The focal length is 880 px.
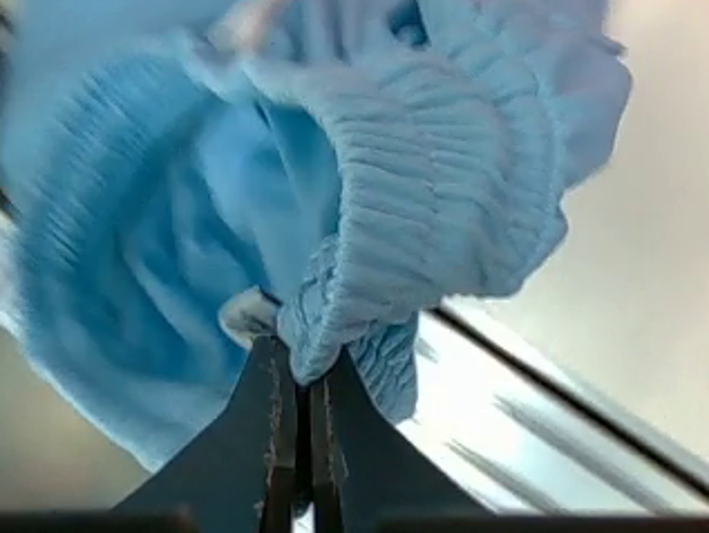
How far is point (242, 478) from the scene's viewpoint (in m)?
0.089

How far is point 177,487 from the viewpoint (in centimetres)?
8.7

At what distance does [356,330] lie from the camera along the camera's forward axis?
13.1cm

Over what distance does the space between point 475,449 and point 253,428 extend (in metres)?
0.346

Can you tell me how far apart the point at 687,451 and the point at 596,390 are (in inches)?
2.01

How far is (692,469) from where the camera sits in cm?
42.8

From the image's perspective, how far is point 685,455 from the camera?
428mm

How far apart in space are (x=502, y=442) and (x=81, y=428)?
21.5 cm

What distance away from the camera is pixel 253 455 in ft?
0.314

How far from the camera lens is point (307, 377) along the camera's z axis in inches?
4.90

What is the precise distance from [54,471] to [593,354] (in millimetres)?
280

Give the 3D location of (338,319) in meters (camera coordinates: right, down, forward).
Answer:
(-0.002, 0.008, 0.127)

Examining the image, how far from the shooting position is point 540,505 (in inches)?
16.98

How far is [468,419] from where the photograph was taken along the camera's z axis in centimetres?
43.6

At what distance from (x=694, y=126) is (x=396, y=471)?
0.395 metres

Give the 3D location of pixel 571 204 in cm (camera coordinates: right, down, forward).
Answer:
(10.8, -3.1, 44.1)

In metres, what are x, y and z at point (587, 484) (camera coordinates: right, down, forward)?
(0.112, 0.105, 0.430)
